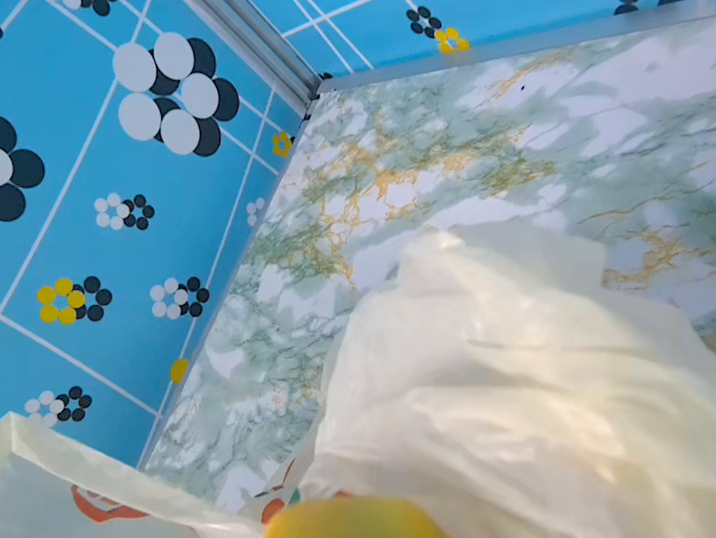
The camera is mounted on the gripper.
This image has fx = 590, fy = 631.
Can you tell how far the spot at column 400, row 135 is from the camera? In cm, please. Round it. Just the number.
58
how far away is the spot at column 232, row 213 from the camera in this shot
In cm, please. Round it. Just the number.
75
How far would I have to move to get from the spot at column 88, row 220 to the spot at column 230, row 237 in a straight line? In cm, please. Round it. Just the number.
17
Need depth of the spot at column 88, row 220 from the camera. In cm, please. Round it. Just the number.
64
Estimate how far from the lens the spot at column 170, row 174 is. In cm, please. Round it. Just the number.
70
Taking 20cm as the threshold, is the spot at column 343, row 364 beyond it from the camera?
No.
